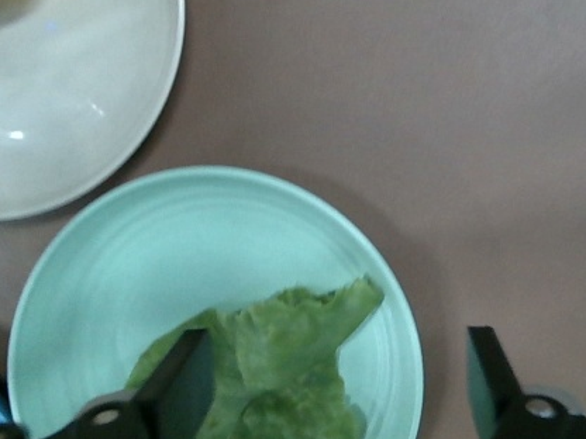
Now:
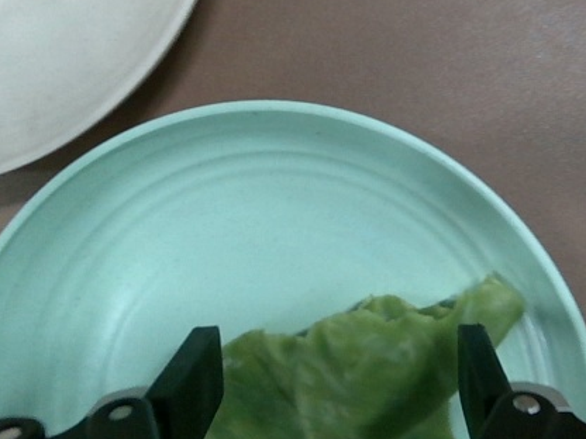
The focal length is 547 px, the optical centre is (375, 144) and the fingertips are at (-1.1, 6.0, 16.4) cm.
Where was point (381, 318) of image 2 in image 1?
[285, 305]
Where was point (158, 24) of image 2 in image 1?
[143, 102]
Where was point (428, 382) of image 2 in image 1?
[319, 341]
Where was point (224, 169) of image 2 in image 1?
[189, 203]
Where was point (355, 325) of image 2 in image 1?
[269, 309]
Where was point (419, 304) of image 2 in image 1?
[317, 292]
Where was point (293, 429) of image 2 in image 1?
[235, 370]
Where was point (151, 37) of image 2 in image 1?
[138, 111]
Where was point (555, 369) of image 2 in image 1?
[398, 336]
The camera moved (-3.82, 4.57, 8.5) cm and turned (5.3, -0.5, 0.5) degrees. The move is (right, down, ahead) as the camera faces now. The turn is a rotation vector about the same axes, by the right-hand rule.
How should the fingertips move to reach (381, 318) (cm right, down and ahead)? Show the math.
Same point in image 1: (285, 305)
Lens distortion: small
Without the rotation = (285, 305) rotated by (-5.3, 0.5, -0.5) degrees = (289, 362)
Shift in x = 289 - 381 = -92 px
Pixels from centre = 289 - 375 = -86 px
Depth = (focal length * move right - pixels from centre * move ahead) / shift = (547 * (-3.82) - (-86) * 8.5) / (-92) = (-2089.54 - (-731)) / (-92) = -1358.54 / (-92) = 14.8 cm
Right of the camera = (x - centre x) * depth / focal length = (381 - 375) * 14.8 / 547 = 0.2 cm
Down from the camera = (y - centre y) * depth / focal length = (318 - 144) * 14.8 / 547 = 4.7 cm
From the fingertips = (right, down, depth) - fingertips = (0.2, 4.7, 14.8) - (-1.1, 6.0, 16.4) = (1.3, -1.3, -1.6) cm
Between the fingers? maybe
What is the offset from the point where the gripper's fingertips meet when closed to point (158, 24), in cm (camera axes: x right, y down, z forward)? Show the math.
Same point in image 1: (143, 102)
Lens distortion: small
Without the rotation = (143, 102) rotated by (-5.3, 0.5, -0.5) degrees = (149, 155)
Shift in y = 155 - 24 = 131 px
Pixels from centre = 155 - 144 = 11 px
Depth = (focal length * move down - pixels from centre * move ahead) / shift = (547 * 4.57 - 11 * 8.5) / 131 = (2499.79 - 93.5) / 131 = 2406.29 / 131 = 18.4 cm
Right of the camera = (x - centre x) * depth / focal length = (158 - 375) * 18.4 / 547 = -7.3 cm
Down from the camera = (y - centre y) * depth / focal length = (24 - 144) * 18.4 / 547 = -4.0 cm
From the fingertips = (right, down, depth) - fingertips = (-7.3, -4.0, 18.4) - (-1.1, 6.0, 16.4) = (-6.2, -10.0, 2.0) cm
Between the fingers? no
